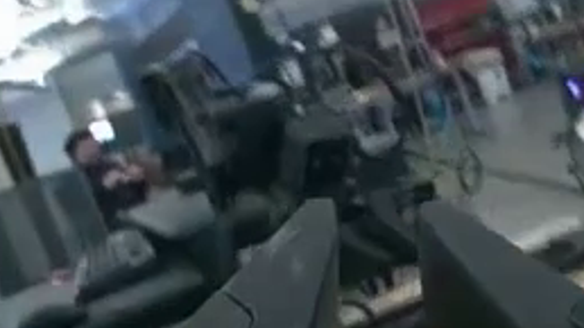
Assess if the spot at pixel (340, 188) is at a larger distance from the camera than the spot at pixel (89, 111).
No.
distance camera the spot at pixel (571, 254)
~0.80 meters.
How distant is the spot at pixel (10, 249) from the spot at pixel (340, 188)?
~2.67 meters.
